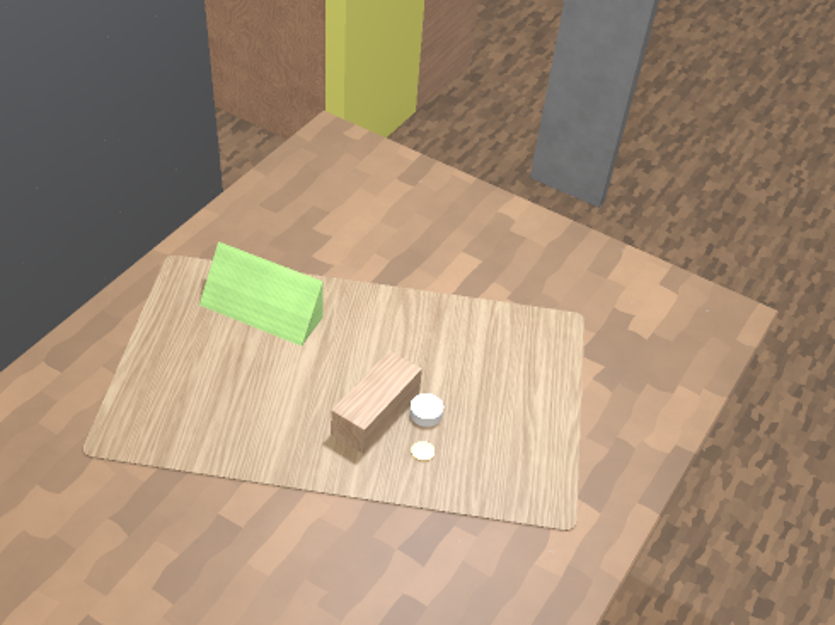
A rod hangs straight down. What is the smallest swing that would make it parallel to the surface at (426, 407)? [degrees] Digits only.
89
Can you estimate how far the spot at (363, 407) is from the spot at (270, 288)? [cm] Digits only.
17.9
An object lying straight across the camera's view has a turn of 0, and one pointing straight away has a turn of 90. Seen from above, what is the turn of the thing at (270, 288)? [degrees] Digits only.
25
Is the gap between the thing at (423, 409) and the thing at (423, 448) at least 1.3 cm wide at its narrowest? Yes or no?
Yes.
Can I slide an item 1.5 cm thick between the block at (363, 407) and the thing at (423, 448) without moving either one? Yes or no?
Yes.
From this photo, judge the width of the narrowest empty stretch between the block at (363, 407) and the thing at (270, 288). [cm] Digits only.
9.0
